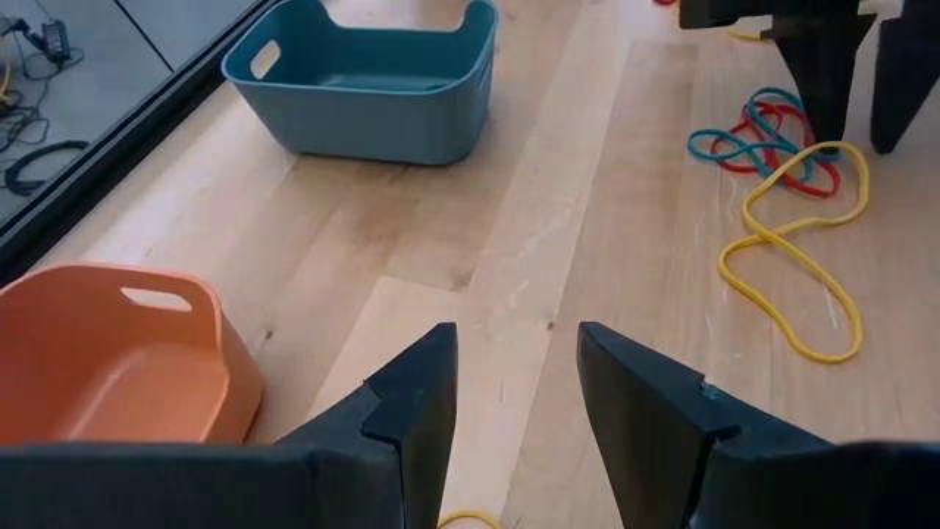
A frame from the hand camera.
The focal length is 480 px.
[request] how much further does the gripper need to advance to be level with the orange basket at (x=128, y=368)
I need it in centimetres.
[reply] 10.0 cm
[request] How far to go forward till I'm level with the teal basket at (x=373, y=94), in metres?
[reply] 0.166 m
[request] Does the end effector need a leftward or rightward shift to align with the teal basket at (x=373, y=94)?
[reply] left
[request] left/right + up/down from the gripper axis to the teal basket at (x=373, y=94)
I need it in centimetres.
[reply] 6.3 cm left, 5.7 cm up
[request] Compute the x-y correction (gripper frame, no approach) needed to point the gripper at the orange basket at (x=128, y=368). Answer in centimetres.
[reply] 17.6 cm left, 6.6 cm down
